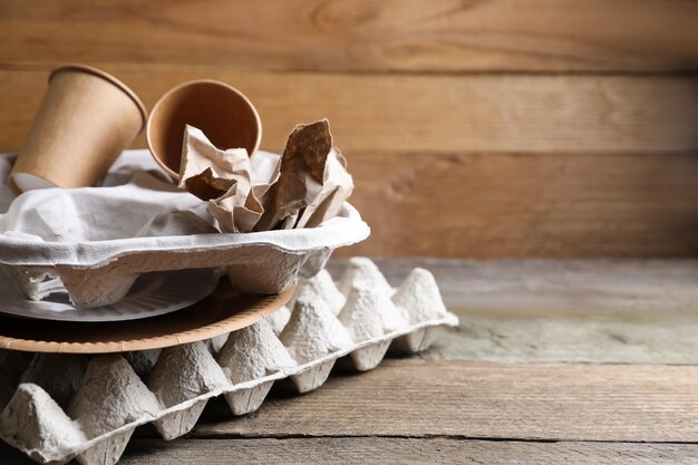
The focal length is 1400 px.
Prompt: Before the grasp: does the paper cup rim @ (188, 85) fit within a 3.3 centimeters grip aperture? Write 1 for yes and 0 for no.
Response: 0

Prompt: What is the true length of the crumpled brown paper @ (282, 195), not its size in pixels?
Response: 10.2 centimeters

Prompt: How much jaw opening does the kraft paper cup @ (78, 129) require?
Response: 6.4 centimeters

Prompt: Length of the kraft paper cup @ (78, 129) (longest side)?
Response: 10.0 centimeters

